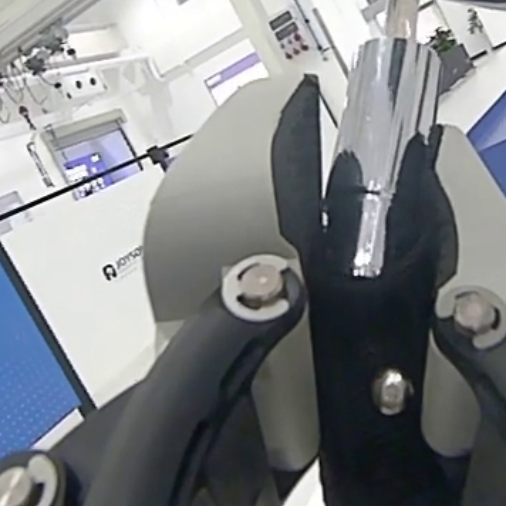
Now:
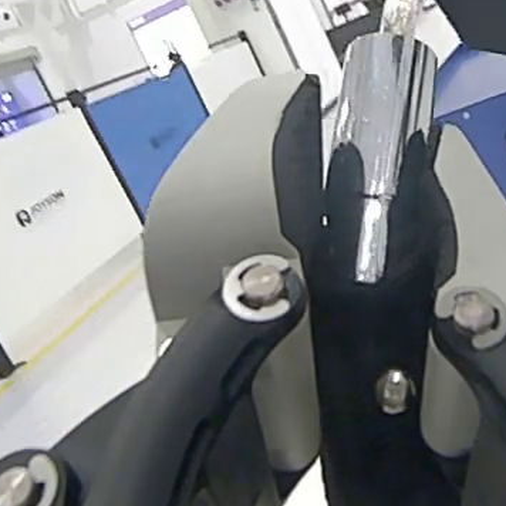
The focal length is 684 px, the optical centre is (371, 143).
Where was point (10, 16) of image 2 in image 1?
[96, 81]
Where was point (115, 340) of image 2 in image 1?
hidden
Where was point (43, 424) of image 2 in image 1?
hidden
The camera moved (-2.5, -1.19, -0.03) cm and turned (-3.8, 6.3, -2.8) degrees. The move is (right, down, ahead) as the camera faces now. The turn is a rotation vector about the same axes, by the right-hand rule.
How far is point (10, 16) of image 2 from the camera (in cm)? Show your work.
Same point in image 1: (96, 81)
Lens distortion: too large to triangulate
Depth by eye ≈ 676.8 cm
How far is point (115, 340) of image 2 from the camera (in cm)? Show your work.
Same point in image 1: hidden, so can't triangulate
Depth by eye ≈ 311.9 cm
